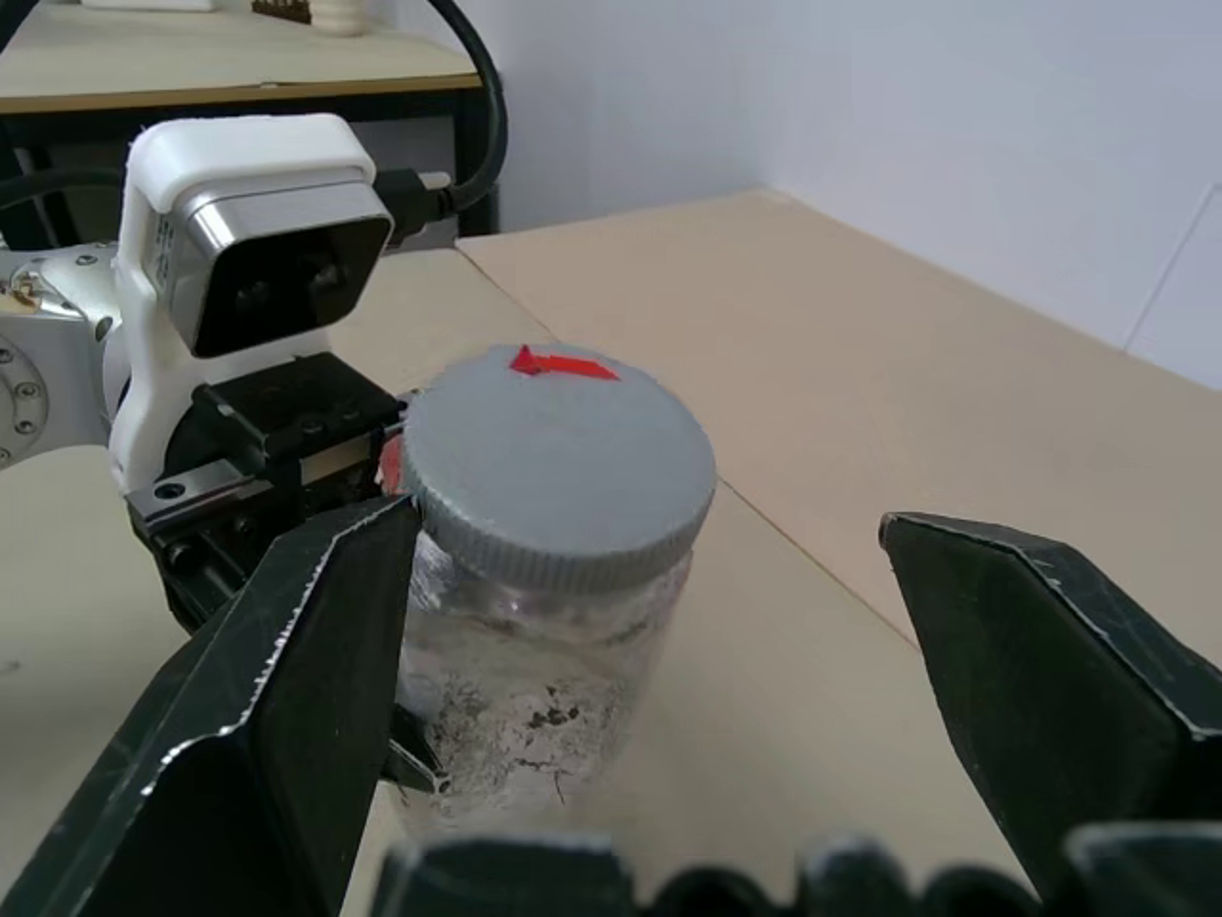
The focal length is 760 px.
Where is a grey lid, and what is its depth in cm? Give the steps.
Location: (562, 482)
Edges: (403, 469), (715, 469)
Apparent size = 715 - 403 = 312 px
Real size ≈ 4.6 cm
Distance from the camera = focal length × real size / apparent size = 760 × 4.6 / 312 = 11.2 cm
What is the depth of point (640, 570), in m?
0.103
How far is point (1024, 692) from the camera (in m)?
0.072
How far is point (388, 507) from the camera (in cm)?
8.8
